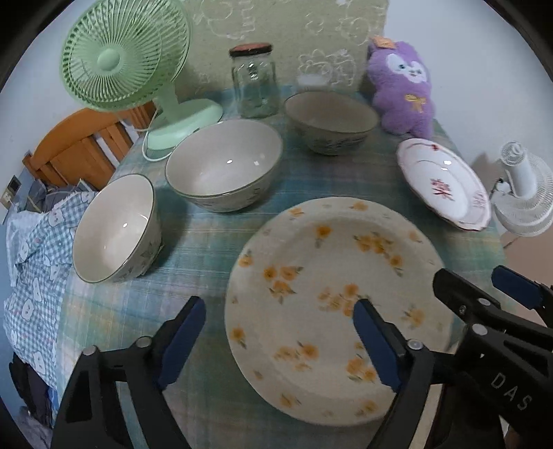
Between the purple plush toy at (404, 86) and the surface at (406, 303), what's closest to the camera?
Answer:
surface at (406, 303)
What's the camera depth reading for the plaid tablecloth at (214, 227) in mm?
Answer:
235
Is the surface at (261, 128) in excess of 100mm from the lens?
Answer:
yes
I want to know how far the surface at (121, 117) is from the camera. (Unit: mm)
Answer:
391
